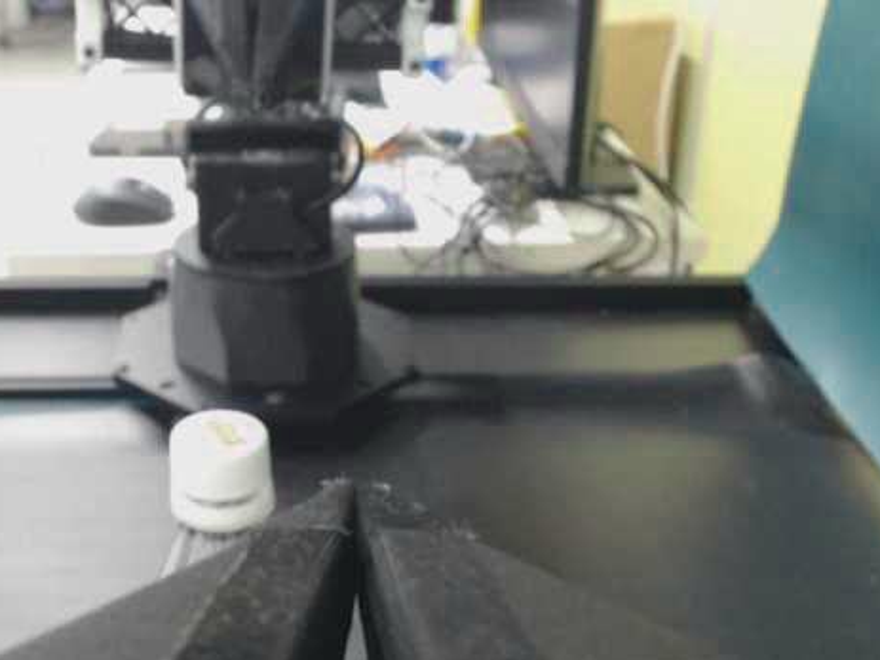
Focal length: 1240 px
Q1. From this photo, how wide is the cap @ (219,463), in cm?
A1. 3.1 centimetres wide.

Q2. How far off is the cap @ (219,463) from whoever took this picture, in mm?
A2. 374 millimetres.

